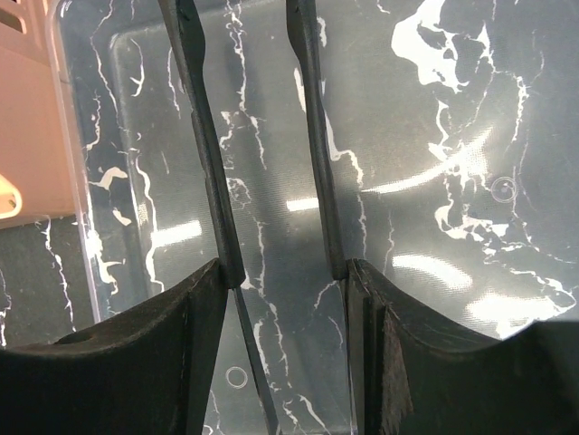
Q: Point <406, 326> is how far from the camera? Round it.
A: 8 cm
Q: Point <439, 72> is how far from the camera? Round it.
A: 17 cm
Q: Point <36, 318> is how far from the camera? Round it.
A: 21 cm
